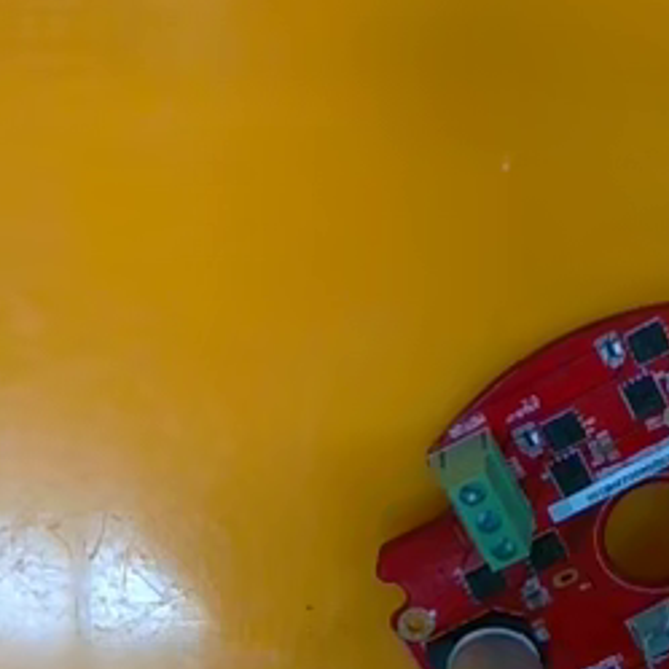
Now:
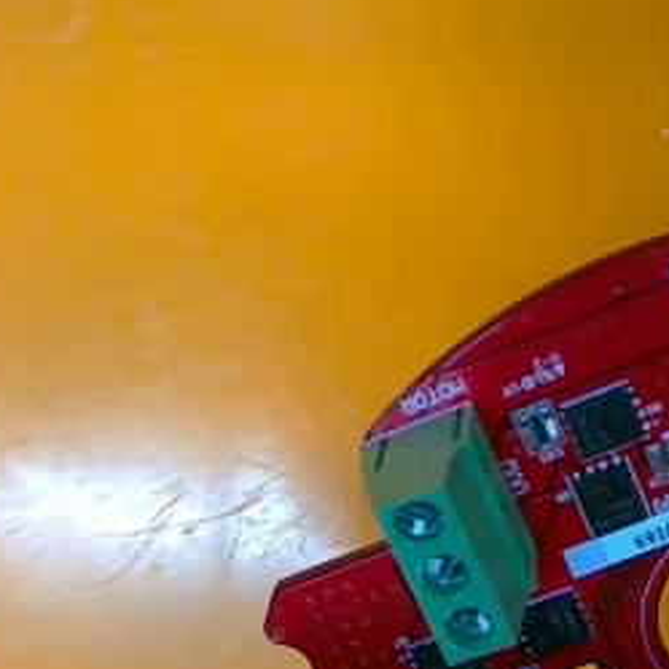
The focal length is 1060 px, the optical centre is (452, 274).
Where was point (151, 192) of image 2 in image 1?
[32, 197]
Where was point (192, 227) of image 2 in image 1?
[69, 232]
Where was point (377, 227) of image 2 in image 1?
[244, 238]
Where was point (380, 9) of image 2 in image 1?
[253, 39]
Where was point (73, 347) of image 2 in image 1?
out of view
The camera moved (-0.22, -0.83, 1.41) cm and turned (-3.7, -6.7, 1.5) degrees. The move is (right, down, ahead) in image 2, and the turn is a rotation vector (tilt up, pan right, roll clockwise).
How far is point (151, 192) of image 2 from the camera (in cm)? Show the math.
Same point in image 1: (32, 197)
Lens distortion: small
Corrected for the turn = (32, 197) rotated by (3.7, 6.7, -1.5) degrees = (165, 141)
Parallax in y = 141 - 192 = -51 px
Pixels from centre = 141 - 274 = -133 px
Depth = (focal length * move down - pixels from centre * move ahead) / parallax = (1060 * (-0.83) - (-133) * 1.41) / (-51) = (-879.8 - (-187.53)) / (-51) = -692.27 / (-51) = 13.6 cm
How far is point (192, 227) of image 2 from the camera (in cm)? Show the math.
Same point in image 1: (69, 232)
Lens distortion: small
Corrected for the turn = (69, 232) rotated by (3.7, 6.7, -1.5) degrees = (201, 174)
Parallax in y = 174 - 227 = -53 px
Pixels from centre = 174 - 274 = -100 px
Depth = (focal length * move down - pixels from centre * move ahead) / parallax = (1060 * (-0.83) - (-100) * 1.41) / (-53) = (-879.8 - (-141)) / (-53) = -738.8 / (-53) = 13.9 cm
